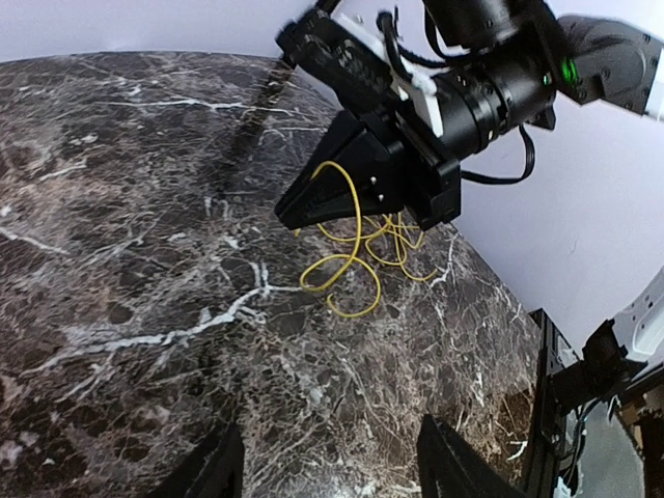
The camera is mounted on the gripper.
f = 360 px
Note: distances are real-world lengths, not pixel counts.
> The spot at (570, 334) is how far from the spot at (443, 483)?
Around 70.8 centimetres
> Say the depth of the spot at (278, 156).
Around 40.1 centimetres
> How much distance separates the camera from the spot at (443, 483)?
Around 6.0 centimetres
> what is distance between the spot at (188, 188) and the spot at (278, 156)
Around 13.8 centimetres
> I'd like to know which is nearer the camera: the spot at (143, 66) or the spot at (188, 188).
The spot at (188, 188)
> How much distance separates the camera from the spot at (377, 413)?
Around 25.7 centimetres
